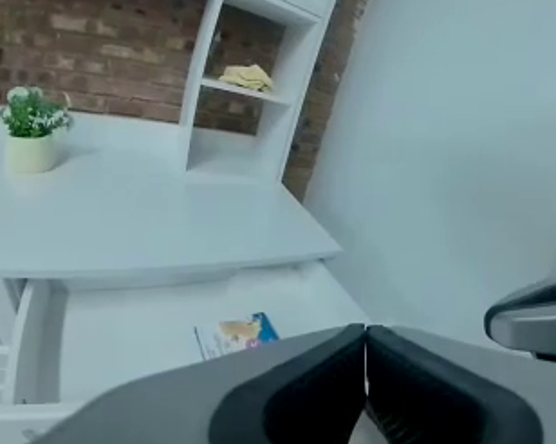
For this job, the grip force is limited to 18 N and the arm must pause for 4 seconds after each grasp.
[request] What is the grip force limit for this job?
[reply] 18 N
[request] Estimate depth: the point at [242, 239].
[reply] 57 cm.
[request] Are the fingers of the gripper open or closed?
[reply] The gripper is closed.
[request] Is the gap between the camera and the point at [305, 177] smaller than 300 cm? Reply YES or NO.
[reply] YES.
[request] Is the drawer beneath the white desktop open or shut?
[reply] The drawer is open.
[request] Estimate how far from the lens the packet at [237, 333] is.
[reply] 50 cm.
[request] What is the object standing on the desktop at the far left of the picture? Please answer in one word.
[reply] Plant
